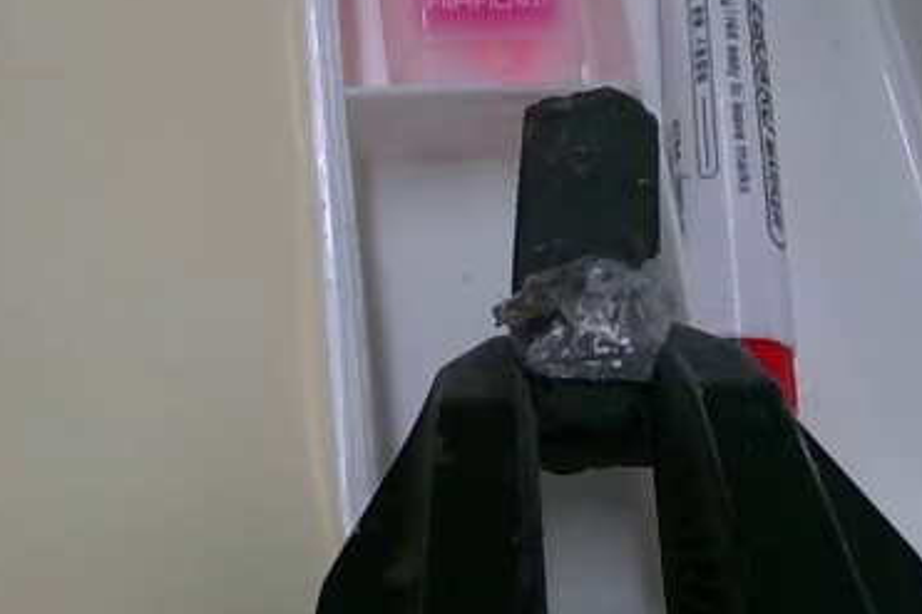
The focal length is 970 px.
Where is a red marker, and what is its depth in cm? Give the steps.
Location: (719, 128)
Opposite edges: (662, 41), (764, 31)
Size in the image = sqrt((764 - 662)^2 + (41 - 31)^2) = 102 px
True size ≈ 1.4 cm
Distance = focal length * true size / size in the image = 970 * 1.4 / 102 = 13.3 cm
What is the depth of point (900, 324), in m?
0.127
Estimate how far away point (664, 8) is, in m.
0.136
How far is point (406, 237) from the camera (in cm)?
12.2
